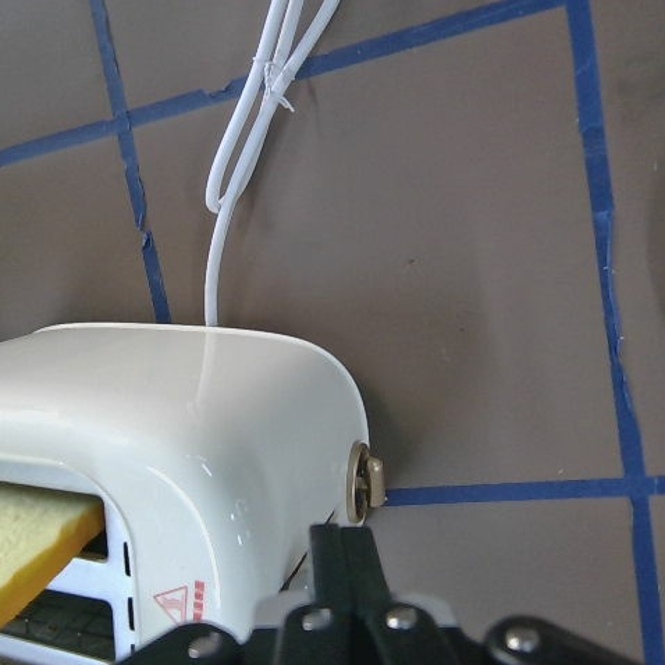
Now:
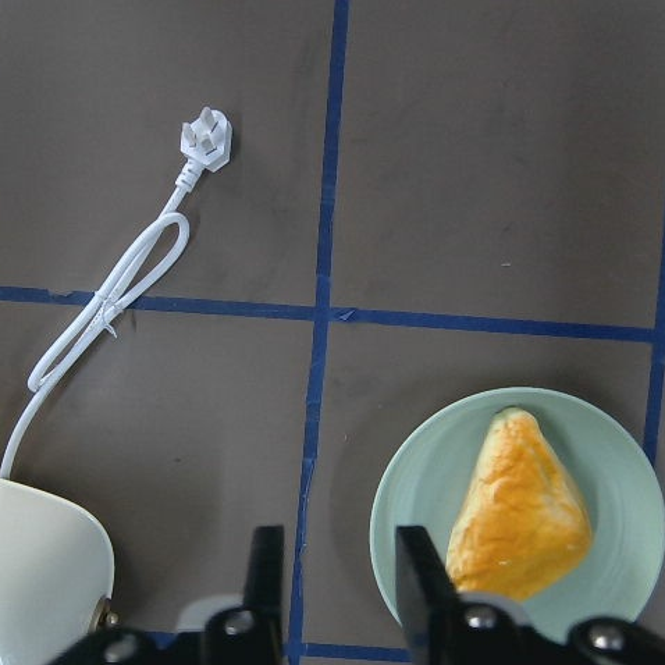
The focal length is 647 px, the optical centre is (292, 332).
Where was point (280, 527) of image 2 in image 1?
[578, 322]
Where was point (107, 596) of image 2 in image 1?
[363, 440]
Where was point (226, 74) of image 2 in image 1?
out of view
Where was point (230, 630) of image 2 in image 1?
on the gripper
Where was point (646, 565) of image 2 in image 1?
out of view
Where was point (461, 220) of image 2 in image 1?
out of view
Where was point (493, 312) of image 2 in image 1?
out of view
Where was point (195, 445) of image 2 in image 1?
[431, 235]
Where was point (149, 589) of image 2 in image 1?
[413, 434]
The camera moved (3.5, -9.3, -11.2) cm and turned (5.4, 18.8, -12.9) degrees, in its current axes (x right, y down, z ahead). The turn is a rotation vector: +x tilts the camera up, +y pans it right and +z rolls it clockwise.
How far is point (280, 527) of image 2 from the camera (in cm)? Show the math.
Match in image 1: (578, 322)
Lens distortion: small
Without the rotation = (578, 322) rotated by (-5.4, -18.8, 12.9) degrees = (341, 418)
Shift in y = 418 - 527 = -109 px
Pixels from centre = 418 - 332 = 86 px
Depth = (focal length * move down - pixels from centre * move ahead) / shift = (647 * (-9.3) - 86 * (-11.2)) / (-109) = (-6017.1 - (-963.2)) / (-109) = -5053.9 / (-109) = 46.4 cm
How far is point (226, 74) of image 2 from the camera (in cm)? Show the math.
Match in image 1: out of view, so can't triangulate
Depth by eye: about 44.2 cm
